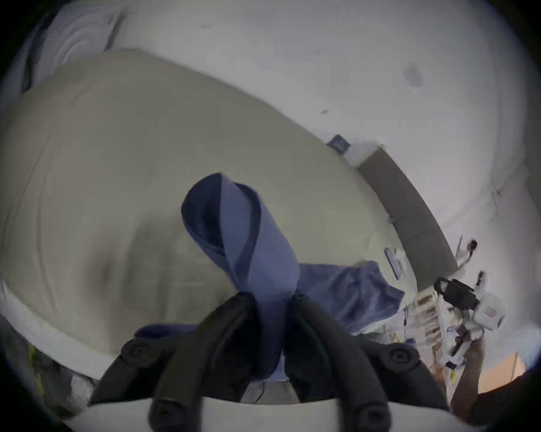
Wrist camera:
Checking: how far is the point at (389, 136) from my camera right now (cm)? Around 115.1cm
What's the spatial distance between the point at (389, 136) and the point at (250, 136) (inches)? Around 54.1in
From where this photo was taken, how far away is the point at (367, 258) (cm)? Around 51.1cm
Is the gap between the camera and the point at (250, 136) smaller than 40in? Yes
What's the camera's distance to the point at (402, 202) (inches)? Around 35.8in
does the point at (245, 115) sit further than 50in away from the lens No
